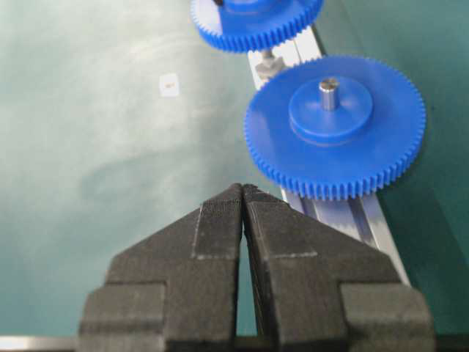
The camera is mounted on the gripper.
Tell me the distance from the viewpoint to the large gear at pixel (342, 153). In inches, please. I'd say 13.0 in.
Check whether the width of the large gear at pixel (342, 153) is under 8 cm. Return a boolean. false
